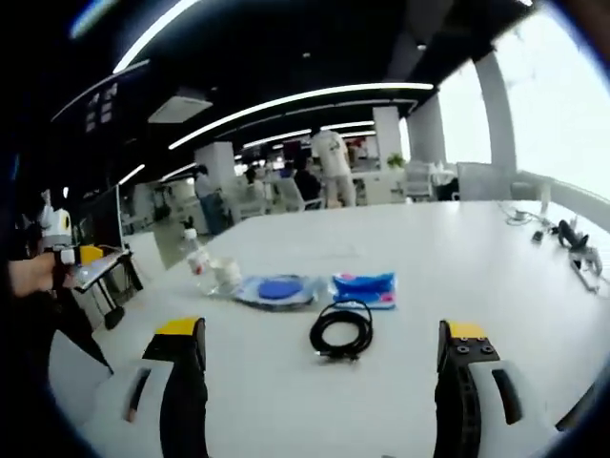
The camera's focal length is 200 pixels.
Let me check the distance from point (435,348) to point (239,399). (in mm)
~296 millimeters
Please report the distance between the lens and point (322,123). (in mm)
~5139 millimeters
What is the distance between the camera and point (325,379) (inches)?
~9.0 inches
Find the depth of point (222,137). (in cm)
~504.3 centimeters
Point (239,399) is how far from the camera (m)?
~0.196 meters
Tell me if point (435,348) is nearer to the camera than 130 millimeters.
nope
